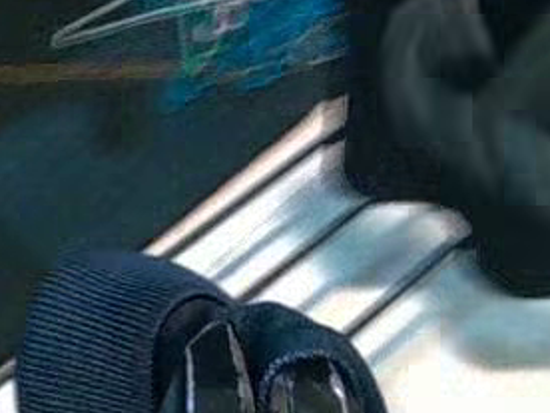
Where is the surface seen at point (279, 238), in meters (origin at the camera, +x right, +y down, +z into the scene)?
(0.006, 0.043, 1.074)

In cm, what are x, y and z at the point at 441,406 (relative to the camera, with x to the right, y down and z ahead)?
(18.6, 22.5, 92.5)

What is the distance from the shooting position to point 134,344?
119mm

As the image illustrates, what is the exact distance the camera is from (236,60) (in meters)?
1.275

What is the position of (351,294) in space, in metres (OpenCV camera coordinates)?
(0.094, 0.110, 1.017)

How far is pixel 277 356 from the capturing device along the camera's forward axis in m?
0.091

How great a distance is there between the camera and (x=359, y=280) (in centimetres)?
102.7

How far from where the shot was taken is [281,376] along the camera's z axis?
8.9 cm

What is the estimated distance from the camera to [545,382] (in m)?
0.937

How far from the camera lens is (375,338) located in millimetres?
978

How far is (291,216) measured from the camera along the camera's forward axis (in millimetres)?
1092

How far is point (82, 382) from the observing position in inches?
4.86
